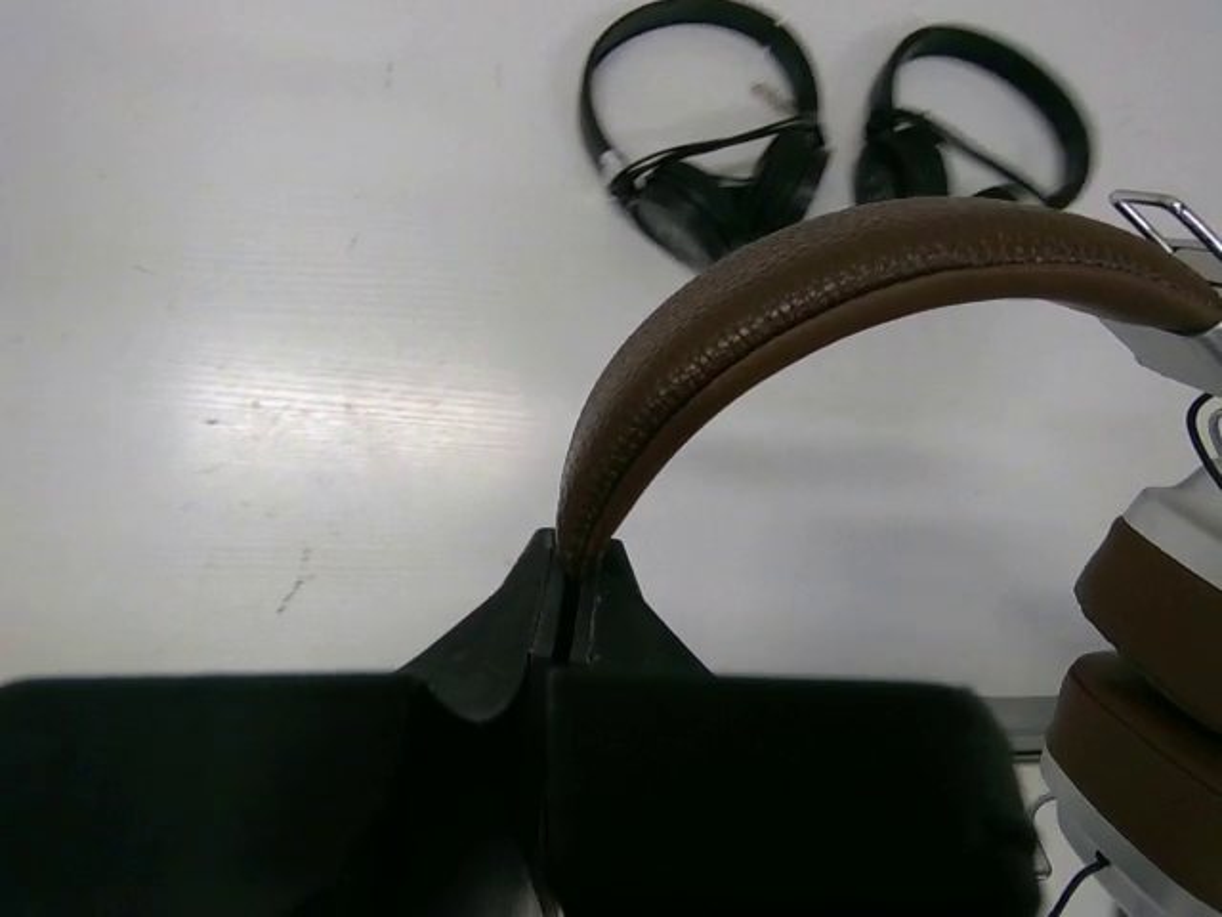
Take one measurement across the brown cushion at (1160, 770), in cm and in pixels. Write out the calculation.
True size ≈ 2.8 cm
Endpoints: (1113, 826), (1197, 728)
Size in pixels = √((1197 - 1113)² + (826 - 728)²) = 129 px
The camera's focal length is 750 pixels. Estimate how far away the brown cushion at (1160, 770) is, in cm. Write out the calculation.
Depth = focal length · true size / size in pixels = 750 · 2.8 / 129 = 16.3 cm
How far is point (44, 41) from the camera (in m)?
0.41
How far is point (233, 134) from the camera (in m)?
0.43
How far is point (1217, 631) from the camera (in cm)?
15.3
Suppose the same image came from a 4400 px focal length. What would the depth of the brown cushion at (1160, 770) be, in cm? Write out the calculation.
Depth = focal length · true size / size in pixels = 4400 · 2.8 / 129 = 95.5 cm
